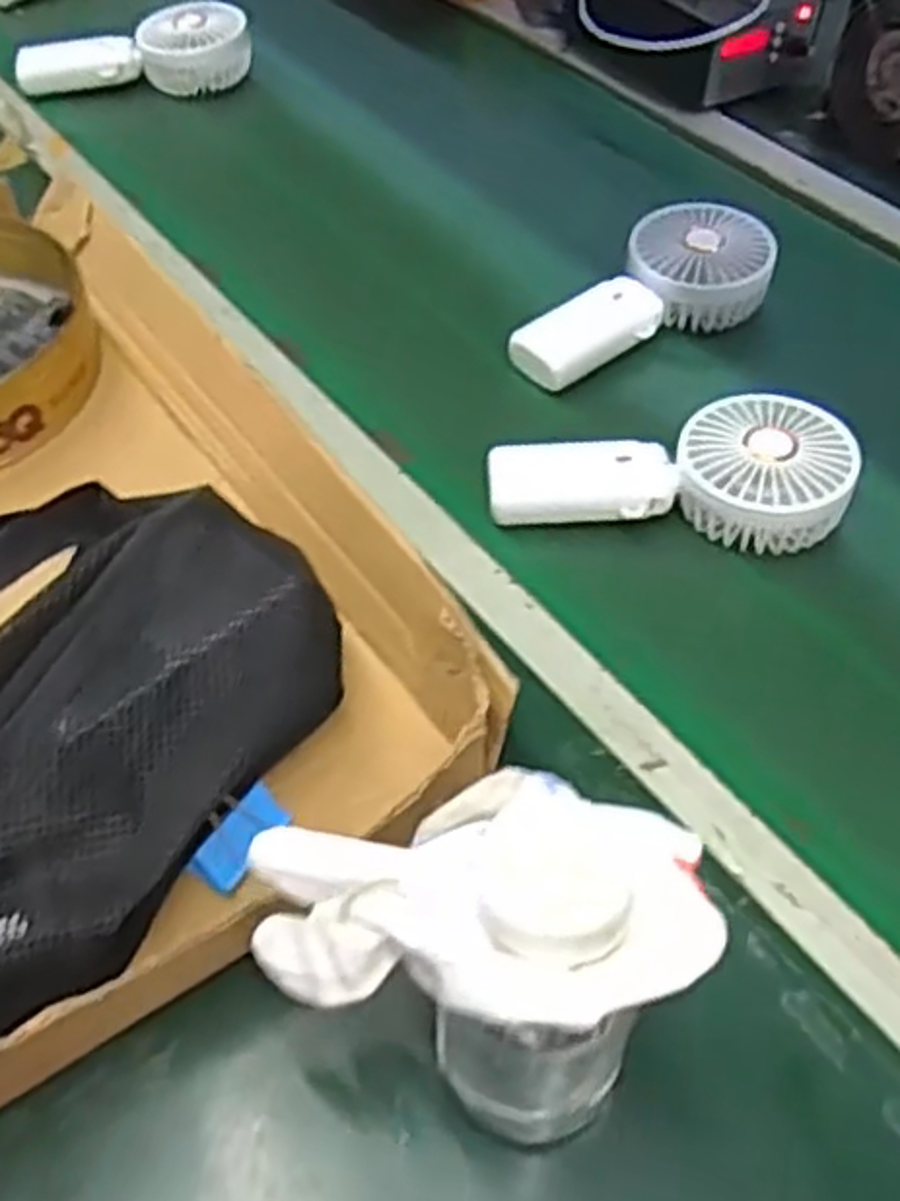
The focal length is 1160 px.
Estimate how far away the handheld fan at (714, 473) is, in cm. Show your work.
Endpoints: (487, 452), (855, 489)
Physical size ~ 19.4 cm
Size in pixels = sqrt((855 - 487)**2 + (489 - 452)**2) = 370 px
Distance = focal length * physical size / size in pixels = 1160 * 19.4 / 370 = 60.8 cm
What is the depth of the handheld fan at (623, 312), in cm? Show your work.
Endpoints: (508, 340), (776, 239)
Physical size ~ 17.6 cm
Size in pixels = sqrt((776 - 508)**2 + (340 - 239)**2) = 286 px
Distance = focal length * physical size / size in pixels = 1160 * 17.6 / 286 = 71.4 cm
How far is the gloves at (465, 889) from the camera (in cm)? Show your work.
Endpoints: (253, 874), (723, 914)
Physical size ~ 13.7 cm
Size in pixels = sqrt((723 - 253)**2 + (914 - 874)**2) = 472 px
Distance = focal length * physical size / size in pixels = 1160 * 13.7 / 472 = 33.7 cm
